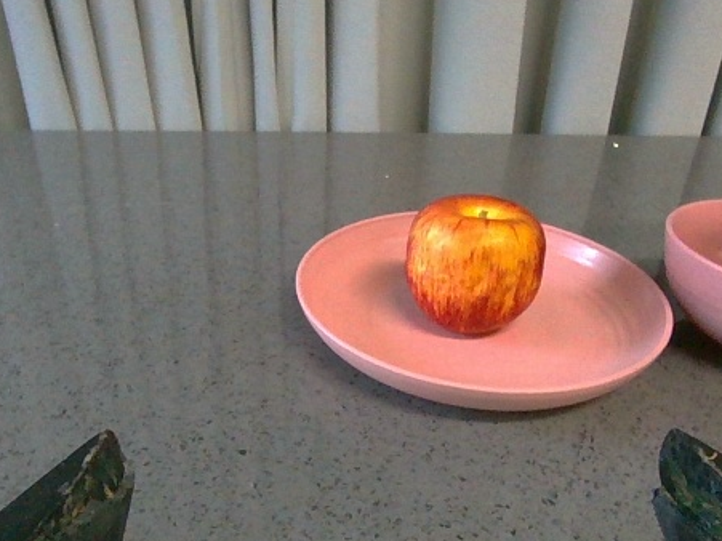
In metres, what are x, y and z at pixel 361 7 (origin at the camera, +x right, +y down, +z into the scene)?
(-0.001, -0.265, 0.658)

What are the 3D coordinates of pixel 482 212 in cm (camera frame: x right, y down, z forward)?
(6.1, -2.9, 33.1)

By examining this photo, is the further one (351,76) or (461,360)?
(351,76)

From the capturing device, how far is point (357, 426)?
28.1cm

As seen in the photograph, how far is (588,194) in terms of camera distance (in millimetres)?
577

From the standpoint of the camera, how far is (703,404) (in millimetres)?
310

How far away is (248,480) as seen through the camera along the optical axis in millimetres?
248

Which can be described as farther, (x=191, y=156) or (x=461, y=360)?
(x=191, y=156)

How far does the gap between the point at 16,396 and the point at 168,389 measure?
71 millimetres

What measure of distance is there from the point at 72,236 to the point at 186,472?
0.881ft

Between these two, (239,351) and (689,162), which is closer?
(239,351)

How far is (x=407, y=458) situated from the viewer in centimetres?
26.5

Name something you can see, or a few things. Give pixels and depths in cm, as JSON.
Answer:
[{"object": "apple", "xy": [474, 263], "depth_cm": 30.8}]

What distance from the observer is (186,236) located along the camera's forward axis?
1.514ft

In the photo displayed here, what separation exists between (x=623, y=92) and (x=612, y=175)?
17.7cm

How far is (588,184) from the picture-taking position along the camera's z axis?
59.9 centimetres

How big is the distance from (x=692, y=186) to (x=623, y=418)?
1.260 feet

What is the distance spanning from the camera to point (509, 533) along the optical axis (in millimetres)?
232
